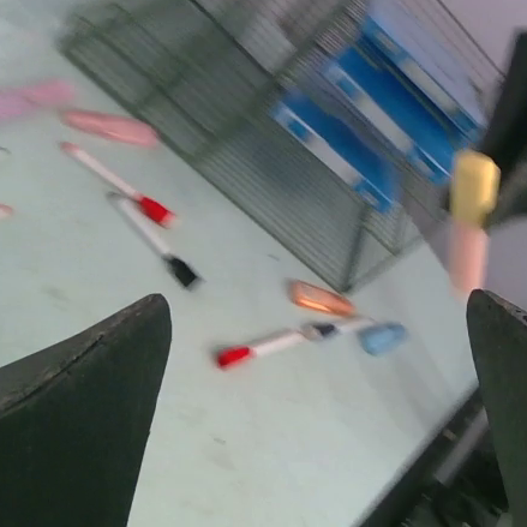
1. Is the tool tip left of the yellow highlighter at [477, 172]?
Yep
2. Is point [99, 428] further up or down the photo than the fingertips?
In the photo, point [99, 428] appears further down.
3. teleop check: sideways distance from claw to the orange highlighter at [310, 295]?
Probably 1 cm left.
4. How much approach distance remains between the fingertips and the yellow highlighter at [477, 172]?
About 13 cm.
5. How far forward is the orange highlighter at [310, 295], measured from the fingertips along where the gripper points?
22 cm or so.
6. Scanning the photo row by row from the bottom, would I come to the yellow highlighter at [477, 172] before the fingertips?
Nope.
